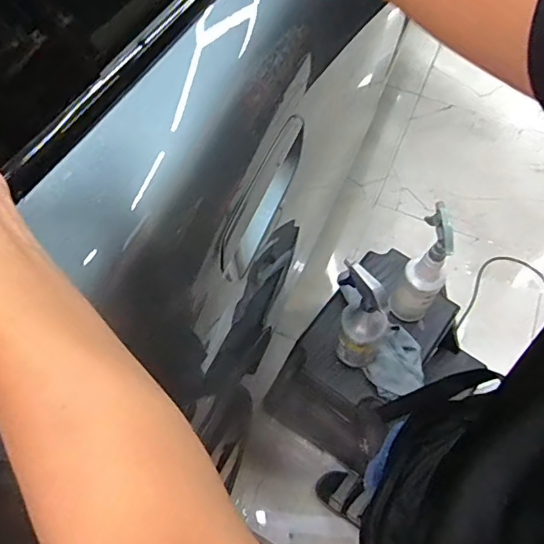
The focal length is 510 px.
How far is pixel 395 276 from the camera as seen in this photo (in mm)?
1182

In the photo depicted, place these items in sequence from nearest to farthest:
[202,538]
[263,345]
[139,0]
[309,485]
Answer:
1. [202,538]
2. [139,0]
3. [263,345]
4. [309,485]

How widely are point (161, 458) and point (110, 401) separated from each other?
33 millimetres

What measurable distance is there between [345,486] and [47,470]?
1.277 meters

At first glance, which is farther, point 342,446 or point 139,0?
point 342,446

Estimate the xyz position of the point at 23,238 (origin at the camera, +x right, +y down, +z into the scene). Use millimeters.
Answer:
(-127, -17, 261)

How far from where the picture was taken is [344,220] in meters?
2.049

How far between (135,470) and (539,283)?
1.795 meters

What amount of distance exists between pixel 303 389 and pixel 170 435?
3.271ft

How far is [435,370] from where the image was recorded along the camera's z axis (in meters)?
1.302

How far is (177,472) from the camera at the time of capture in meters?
0.215

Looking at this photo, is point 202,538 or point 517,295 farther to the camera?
point 517,295

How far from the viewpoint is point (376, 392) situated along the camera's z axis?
107.8 cm

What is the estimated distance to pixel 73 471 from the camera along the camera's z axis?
0.197 meters

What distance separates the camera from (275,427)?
4.800ft

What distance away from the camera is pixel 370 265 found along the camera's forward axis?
123.6 centimetres

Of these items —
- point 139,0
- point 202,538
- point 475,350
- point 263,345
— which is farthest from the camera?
point 475,350

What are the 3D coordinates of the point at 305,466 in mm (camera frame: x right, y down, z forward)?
(92, 539, 1413)

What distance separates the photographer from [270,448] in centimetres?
145.7

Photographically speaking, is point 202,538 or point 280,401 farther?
point 280,401

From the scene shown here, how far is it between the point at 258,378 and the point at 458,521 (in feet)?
4.277

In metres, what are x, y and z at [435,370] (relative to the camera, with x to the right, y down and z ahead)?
(0.418, 0.251, 1.302)
